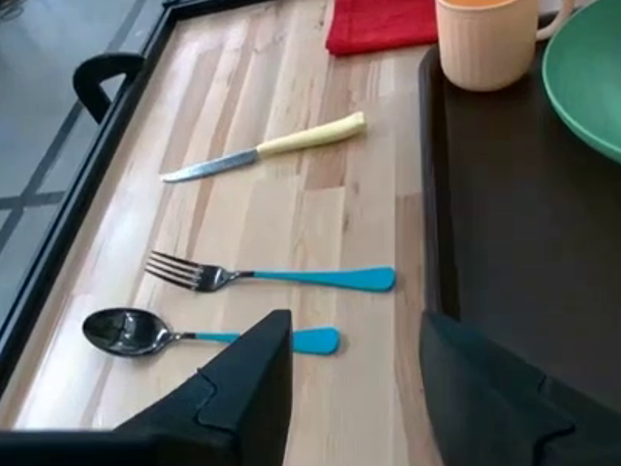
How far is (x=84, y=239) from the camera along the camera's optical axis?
49.1 centimetres

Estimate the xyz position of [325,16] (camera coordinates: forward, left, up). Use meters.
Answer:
(0.641, -0.020, 0.273)

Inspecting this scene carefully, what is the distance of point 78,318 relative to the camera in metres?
0.427

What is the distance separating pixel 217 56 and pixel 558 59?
15.99 inches

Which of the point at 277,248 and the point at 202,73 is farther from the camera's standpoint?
the point at 202,73

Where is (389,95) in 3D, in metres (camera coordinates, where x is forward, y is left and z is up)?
(0.505, -0.079, 0.137)

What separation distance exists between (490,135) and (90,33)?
316.6 cm

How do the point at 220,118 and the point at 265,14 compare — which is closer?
the point at 220,118

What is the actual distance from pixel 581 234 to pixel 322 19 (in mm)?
433

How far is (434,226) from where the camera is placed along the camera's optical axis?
14.57 inches

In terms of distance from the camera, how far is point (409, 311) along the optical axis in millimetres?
347

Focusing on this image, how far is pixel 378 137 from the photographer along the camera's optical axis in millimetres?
471

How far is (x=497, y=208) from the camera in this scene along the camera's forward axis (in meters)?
0.378

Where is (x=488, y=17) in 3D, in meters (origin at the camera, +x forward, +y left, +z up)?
(0.403, -0.142, 0.172)

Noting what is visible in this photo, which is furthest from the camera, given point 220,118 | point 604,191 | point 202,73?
point 202,73

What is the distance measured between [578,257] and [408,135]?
18.9 cm

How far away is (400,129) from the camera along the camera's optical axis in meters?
0.469

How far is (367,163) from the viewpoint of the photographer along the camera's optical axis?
0.452 metres

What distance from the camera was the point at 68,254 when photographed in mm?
483

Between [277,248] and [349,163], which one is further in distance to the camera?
[349,163]

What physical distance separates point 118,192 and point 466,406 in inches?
19.82

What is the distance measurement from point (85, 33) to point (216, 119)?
116.52 inches

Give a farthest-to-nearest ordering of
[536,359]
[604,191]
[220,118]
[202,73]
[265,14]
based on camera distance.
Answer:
[265,14] > [202,73] > [220,118] > [604,191] > [536,359]
